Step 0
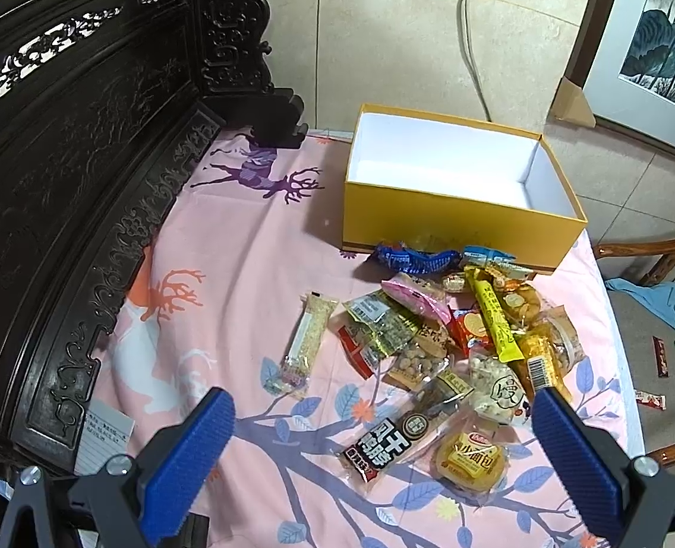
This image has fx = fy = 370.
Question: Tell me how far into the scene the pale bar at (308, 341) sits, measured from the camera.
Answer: 40.7cm.

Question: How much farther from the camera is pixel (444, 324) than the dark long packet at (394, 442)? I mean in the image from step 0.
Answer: 7.4cm.

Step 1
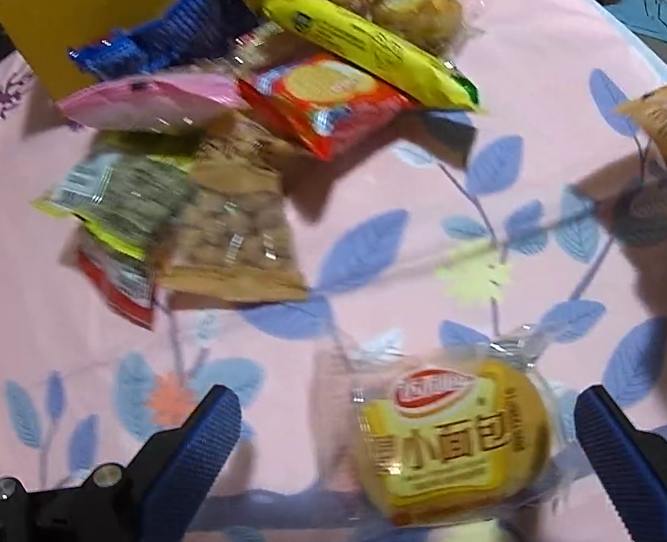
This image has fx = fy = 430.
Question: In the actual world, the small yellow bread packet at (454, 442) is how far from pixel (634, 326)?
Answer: 11.1cm.

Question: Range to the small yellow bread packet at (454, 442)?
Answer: 12.1cm.

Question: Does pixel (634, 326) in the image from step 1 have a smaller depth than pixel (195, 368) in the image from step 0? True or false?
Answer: True.

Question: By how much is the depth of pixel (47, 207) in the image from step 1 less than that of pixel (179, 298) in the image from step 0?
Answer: 26.6cm.

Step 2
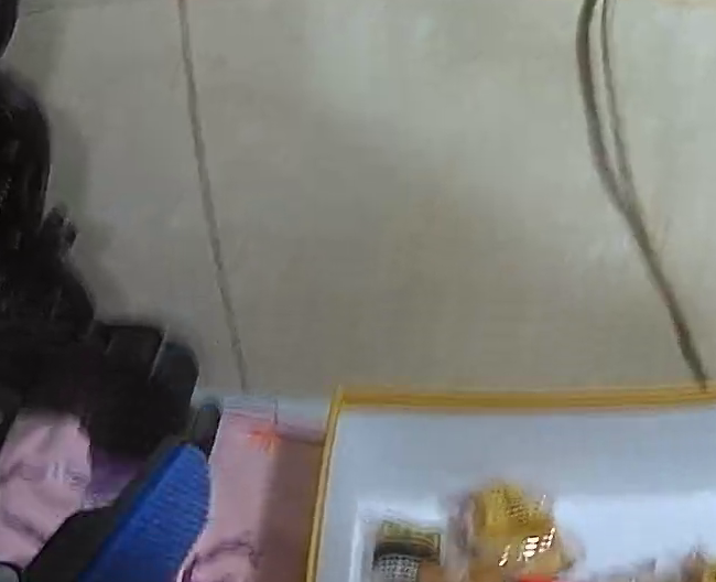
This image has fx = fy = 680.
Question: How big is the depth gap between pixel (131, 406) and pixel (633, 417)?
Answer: 8.3cm.

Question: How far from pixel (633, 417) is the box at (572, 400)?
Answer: 4.3cm.

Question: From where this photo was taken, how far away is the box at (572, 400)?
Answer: 38.4cm.

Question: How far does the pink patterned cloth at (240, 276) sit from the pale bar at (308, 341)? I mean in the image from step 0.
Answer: 14.5cm.

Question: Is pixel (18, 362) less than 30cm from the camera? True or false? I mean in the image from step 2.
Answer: False.

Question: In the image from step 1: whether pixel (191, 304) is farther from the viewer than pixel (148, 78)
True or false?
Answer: True.

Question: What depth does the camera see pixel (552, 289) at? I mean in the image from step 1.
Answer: 17.3cm.

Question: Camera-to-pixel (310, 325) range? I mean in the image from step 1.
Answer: 18.3cm.

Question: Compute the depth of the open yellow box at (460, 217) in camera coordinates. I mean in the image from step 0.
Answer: 43.2cm.

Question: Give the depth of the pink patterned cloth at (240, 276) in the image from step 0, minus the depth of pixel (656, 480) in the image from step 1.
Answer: 42.5cm.

